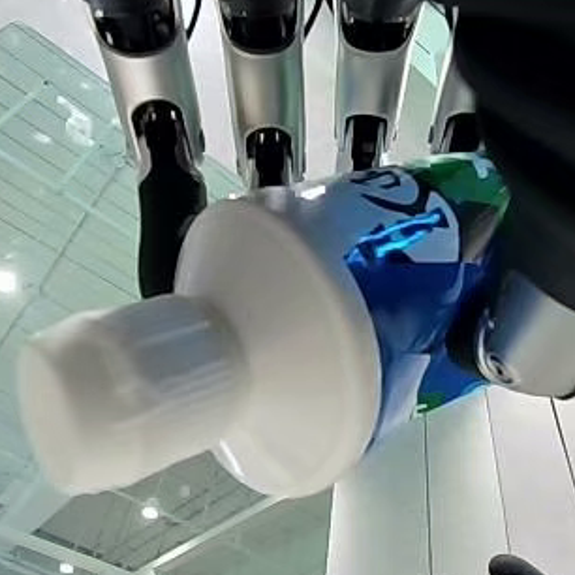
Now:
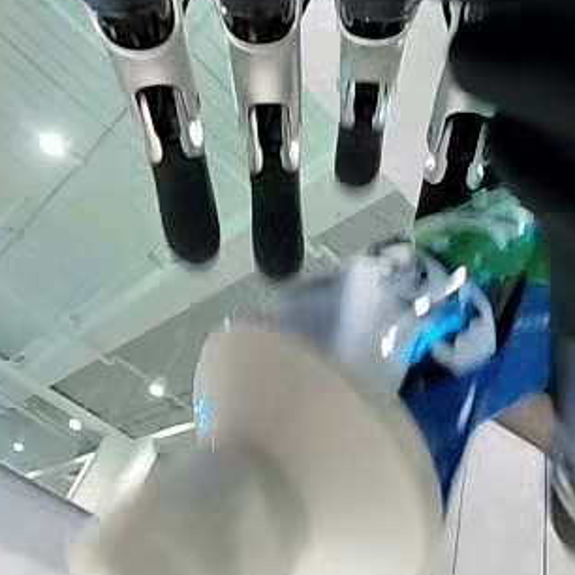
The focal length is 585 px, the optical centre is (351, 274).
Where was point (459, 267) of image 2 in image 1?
moved
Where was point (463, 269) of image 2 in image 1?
moved
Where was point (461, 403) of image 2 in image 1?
moved
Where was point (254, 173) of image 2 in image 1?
moved
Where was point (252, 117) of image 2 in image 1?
moved
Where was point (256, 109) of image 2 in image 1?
moved
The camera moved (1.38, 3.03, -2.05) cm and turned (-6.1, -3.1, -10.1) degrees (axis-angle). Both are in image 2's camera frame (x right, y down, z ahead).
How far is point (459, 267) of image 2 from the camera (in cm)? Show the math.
Match in image 1: it moved, so can't triangulate
Depth by eye ≈ 10.5 cm
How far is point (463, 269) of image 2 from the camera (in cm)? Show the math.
Match in image 1: it moved, so can't triangulate
Depth by eye ≈ 10.5 cm
